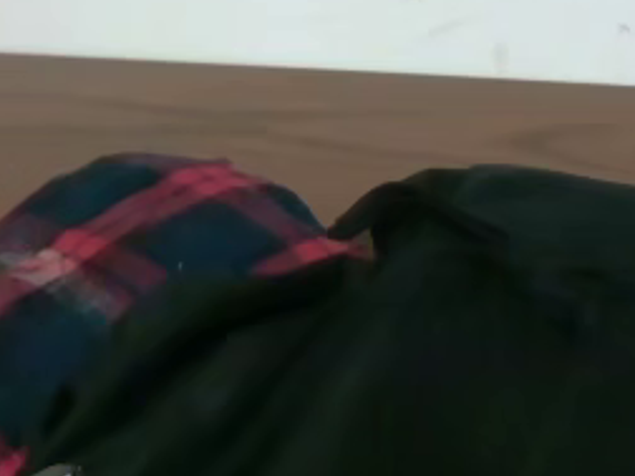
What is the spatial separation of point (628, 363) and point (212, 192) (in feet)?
0.670

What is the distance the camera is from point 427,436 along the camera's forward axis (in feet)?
0.849

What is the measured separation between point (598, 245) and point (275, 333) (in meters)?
0.142

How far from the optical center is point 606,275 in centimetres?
31.8

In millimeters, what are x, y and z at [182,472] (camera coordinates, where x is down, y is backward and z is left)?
(72, -264, 39)

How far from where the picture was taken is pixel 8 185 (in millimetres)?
533

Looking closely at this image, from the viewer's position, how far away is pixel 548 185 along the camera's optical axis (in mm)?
403

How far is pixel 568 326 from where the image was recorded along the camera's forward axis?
295mm

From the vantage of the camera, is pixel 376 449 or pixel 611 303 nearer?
pixel 376 449

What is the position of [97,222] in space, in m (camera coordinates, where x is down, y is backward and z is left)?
(-0.007, -0.375, 0.092)

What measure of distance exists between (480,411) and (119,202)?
0.199 metres

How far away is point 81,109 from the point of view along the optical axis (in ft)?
2.024

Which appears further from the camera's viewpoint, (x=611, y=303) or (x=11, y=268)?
(x=11, y=268)

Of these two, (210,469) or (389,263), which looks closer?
(210,469)

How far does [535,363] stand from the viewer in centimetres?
28.0

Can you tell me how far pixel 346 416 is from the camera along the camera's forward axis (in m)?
0.268

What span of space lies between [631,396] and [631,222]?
11.7 centimetres
